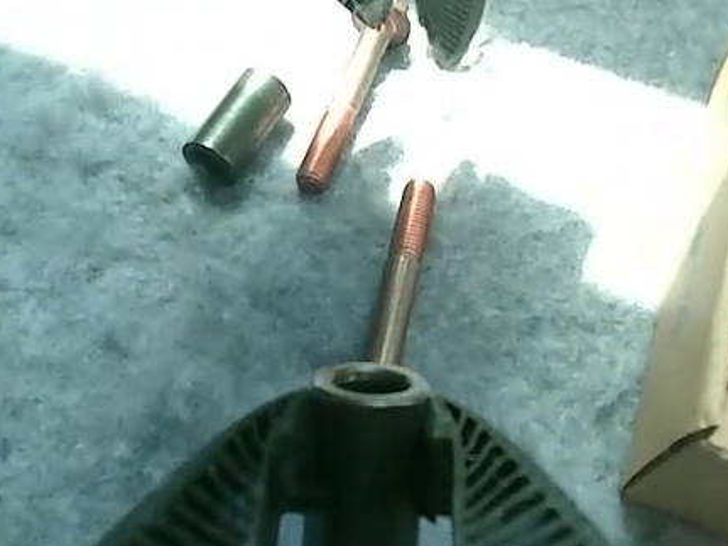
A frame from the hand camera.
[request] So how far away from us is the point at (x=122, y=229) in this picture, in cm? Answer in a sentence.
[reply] From where the picture was taken, the point at (x=122, y=229) is about 21.8 cm away.
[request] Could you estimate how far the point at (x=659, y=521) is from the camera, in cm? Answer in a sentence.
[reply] The depth of the point at (x=659, y=521) is 17.9 cm.
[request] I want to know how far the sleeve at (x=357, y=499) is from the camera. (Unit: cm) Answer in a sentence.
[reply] Measured from the camera, the sleeve at (x=357, y=499) is 11.7 cm away.
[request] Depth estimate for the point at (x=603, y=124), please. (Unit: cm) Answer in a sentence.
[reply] In this image, the depth of the point at (x=603, y=124) is roughly 24.1 cm.
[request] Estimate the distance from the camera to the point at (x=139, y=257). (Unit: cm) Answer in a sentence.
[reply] The point at (x=139, y=257) has a depth from the camera of 21.3 cm.
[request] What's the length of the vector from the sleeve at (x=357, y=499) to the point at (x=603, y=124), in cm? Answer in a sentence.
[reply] The Euclidean distance from the sleeve at (x=357, y=499) to the point at (x=603, y=124) measures 16.8 cm.
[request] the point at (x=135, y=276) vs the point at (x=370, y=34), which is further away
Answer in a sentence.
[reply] Between the point at (x=370, y=34) and the point at (x=135, y=276), the one that lies farther from the camera is the point at (x=370, y=34).
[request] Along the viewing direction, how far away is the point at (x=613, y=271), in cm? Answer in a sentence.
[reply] The point at (x=613, y=271) has a depth from the camera of 21.4 cm.
